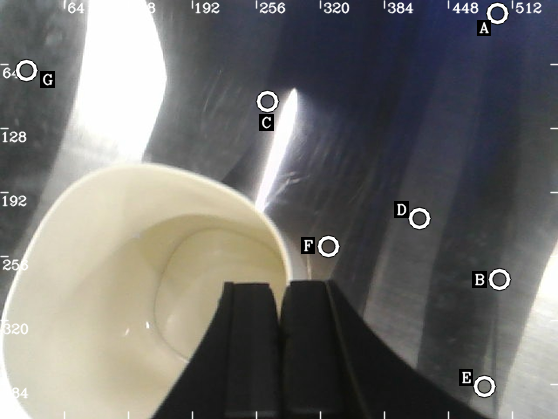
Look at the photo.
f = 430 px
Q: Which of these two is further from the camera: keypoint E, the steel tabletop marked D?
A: the steel tabletop marked D
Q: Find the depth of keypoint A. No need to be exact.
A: ~31 centimetres
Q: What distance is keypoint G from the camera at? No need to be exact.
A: ~36 centimetres
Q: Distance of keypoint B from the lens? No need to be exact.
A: ~24 centimetres
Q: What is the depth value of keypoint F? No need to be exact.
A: ~30 centimetres
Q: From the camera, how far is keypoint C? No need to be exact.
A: ~33 centimetres
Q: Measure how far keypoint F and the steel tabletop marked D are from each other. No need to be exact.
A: ~6 centimetres
